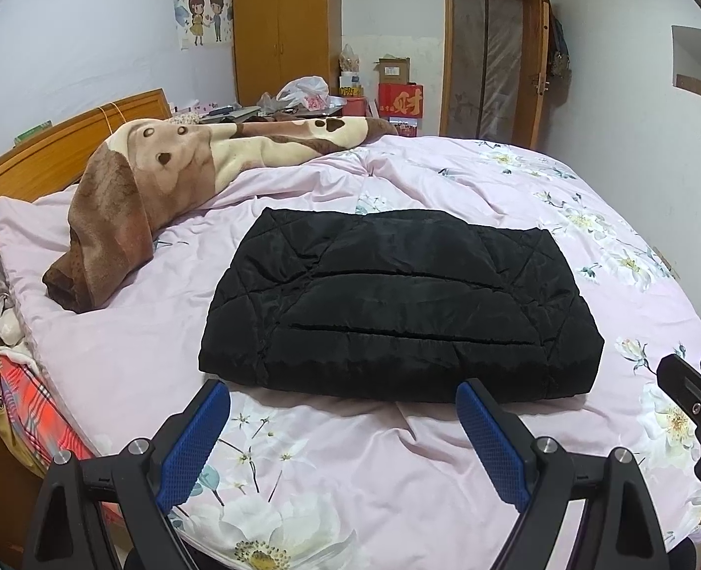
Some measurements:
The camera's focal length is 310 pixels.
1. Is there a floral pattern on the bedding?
Yes, there is.
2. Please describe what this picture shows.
The picture shows a bedroom in which a black quilted item and a brown and cream blanket lie on a bed with pale pink floral bedding, with two gripper devices in the foreground.
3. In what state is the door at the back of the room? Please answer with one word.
Open
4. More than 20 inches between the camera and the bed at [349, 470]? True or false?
false
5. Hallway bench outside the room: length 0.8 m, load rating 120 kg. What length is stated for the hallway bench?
0.8 m
